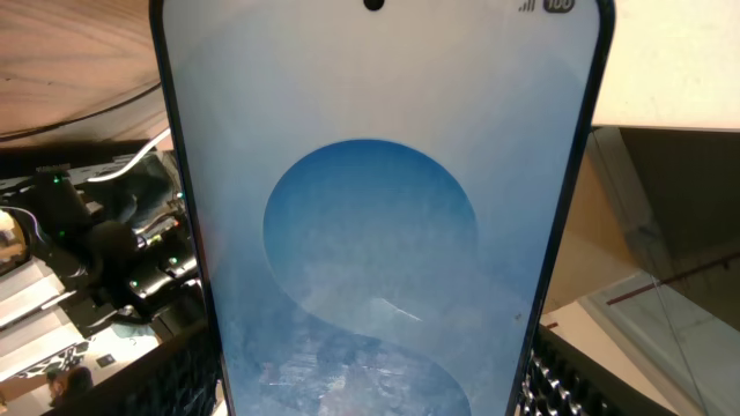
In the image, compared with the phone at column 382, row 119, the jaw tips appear lower.
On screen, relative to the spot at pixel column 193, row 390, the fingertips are higher.
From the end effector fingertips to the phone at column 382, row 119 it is 2.2 in.
